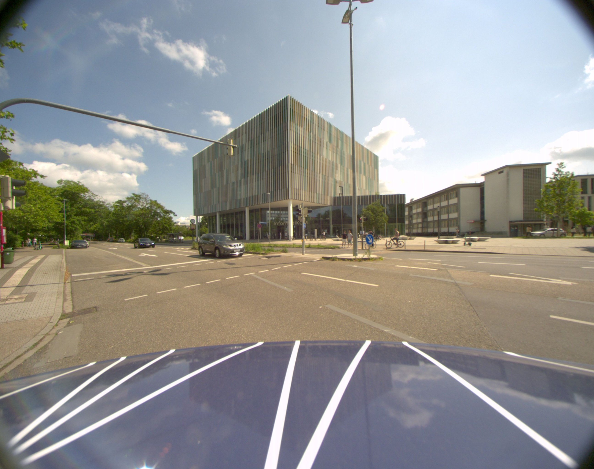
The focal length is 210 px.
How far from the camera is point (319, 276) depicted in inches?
304

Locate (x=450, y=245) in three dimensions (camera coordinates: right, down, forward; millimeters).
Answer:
(15614, 868, 21411)

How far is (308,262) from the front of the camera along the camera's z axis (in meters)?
11.3

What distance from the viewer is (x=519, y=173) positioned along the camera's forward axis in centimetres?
3770

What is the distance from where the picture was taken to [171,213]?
69353 millimetres

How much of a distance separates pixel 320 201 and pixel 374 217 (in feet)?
57.0

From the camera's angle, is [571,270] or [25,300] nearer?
[25,300]

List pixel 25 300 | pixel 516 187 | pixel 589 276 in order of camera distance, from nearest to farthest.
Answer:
pixel 25 300 → pixel 589 276 → pixel 516 187

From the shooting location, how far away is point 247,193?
1952 inches

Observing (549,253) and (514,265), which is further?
(549,253)

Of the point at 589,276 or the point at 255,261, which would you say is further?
the point at 255,261

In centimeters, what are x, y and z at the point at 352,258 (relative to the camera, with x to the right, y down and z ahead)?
(294, 120, 1136)

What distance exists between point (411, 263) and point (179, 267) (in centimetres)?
1208

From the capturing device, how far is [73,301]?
19.4 ft

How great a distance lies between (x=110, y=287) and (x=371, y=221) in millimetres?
28110

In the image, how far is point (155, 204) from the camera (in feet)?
222

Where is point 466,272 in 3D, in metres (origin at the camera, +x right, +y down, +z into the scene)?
(6.24, 1.34, 7.75)

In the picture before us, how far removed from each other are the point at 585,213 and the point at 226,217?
80.9 m

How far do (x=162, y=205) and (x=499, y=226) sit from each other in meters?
88.8

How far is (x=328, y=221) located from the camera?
5089 centimetres

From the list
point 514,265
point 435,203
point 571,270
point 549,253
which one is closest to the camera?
point 571,270

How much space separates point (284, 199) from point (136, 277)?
33717mm

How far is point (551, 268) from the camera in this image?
8481 millimetres
